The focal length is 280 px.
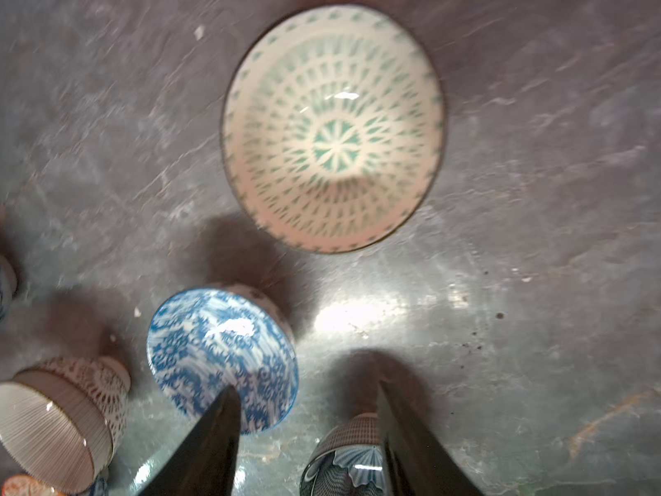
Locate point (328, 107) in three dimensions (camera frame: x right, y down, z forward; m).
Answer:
(-0.002, -0.089, 0.187)

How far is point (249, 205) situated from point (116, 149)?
0.510ft

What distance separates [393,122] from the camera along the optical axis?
0.581 feet

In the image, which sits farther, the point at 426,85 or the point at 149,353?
the point at 149,353

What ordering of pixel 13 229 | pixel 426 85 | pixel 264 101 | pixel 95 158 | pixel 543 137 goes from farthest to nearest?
pixel 13 229 > pixel 95 158 > pixel 543 137 > pixel 264 101 > pixel 426 85

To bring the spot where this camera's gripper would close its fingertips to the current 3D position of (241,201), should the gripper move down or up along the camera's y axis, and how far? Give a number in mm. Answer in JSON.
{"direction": "up", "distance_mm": 75}

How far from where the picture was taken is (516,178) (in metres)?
0.199

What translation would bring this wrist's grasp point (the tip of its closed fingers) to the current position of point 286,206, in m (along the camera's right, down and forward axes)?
(-0.021, -0.075, 0.087)

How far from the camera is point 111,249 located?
0.246 meters

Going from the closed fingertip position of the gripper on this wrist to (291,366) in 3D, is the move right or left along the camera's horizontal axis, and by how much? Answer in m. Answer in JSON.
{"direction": "left", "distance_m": 0.020}

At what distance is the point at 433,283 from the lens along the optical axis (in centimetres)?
22.4

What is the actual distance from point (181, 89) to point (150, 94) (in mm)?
27

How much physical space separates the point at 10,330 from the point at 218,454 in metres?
0.406

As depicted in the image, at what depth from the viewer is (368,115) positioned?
18.5 cm

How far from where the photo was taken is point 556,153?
19.3 cm

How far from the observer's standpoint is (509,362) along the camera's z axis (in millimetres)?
236

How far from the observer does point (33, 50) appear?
8.00 inches

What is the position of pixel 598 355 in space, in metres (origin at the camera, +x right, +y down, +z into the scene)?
(0.196, 0.074, 0.227)

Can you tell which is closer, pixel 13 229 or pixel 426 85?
pixel 426 85

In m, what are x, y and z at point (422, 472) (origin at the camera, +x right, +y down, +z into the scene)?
(0.020, 0.046, 0.064)

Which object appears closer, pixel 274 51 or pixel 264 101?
pixel 274 51

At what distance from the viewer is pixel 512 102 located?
0.613 feet

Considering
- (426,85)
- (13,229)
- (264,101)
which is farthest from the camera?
(13,229)

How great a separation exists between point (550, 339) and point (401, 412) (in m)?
0.206

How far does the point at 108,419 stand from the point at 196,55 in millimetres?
288

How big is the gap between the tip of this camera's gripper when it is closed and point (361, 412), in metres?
0.196

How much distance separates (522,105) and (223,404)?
0.739 ft
